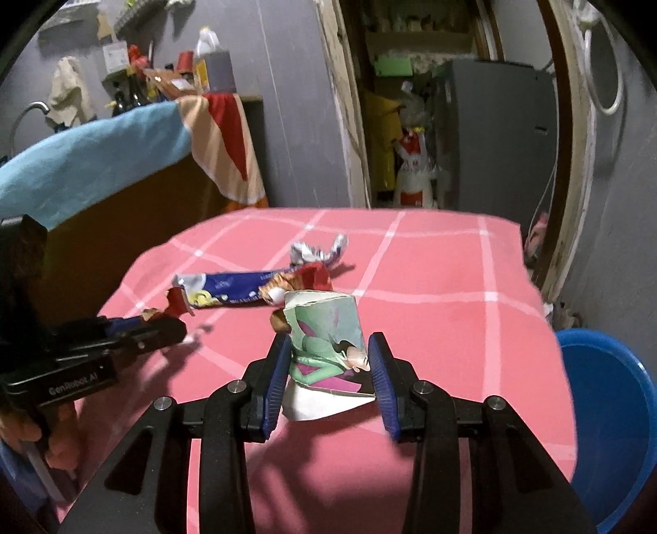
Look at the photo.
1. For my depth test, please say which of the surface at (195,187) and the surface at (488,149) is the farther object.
surface at (488,149)
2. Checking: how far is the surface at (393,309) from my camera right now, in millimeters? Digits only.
179
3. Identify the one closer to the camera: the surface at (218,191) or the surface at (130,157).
surface at (130,157)
